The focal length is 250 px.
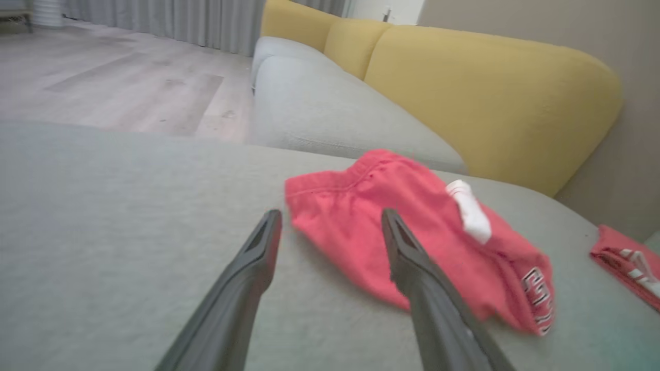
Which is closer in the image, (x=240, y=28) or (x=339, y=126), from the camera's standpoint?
(x=339, y=126)

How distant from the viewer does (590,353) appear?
19.4 cm

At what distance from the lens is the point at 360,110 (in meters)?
0.691

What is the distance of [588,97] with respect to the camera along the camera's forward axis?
57.3 centimetres

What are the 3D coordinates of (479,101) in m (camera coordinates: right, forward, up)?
(0.448, 0.745, 0.287)

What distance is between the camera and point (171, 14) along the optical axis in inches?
105.75

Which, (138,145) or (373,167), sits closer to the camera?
(373,167)

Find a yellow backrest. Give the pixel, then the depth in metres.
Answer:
(490,93), 0.714 metres

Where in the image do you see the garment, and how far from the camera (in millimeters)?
(437, 226), 197 millimeters

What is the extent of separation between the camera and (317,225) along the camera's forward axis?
0.612ft

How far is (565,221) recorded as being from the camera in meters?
0.419

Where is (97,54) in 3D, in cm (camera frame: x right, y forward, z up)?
(-164.5, 169.6, 101.7)

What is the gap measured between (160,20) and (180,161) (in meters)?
3.544

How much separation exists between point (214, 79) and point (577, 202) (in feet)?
7.222

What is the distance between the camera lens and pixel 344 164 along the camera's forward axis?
0.372 metres

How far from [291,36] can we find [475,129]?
2.220 m

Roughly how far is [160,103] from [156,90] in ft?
0.733

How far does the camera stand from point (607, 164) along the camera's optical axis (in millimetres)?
679

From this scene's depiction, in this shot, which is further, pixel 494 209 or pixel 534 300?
pixel 494 209
